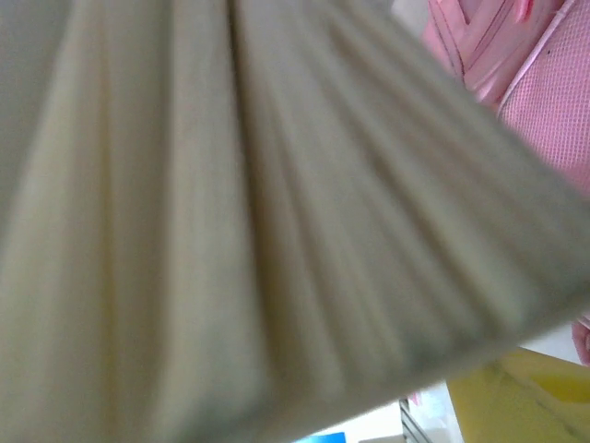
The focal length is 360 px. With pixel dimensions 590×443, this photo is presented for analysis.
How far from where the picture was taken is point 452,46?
280 millimetres

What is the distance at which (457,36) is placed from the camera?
27.1cm

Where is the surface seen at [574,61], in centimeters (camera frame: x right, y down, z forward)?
(13.1, -7.4, 16.7)

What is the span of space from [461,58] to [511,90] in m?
0.074

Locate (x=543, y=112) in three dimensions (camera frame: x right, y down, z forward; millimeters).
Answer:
(131, -57, 187)

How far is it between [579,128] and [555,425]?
165 millimetres

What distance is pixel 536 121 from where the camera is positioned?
0.192 metres

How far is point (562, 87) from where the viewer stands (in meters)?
0.175

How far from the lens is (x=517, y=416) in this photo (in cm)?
6.4

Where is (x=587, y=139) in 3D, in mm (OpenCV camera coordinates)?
(135, -37, 165)

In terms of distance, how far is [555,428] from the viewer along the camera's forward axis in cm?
5.6

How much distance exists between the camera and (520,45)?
0.663 ft

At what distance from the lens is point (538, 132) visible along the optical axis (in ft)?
0.630

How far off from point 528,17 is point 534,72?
0.100 feet

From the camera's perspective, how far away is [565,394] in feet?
0.233
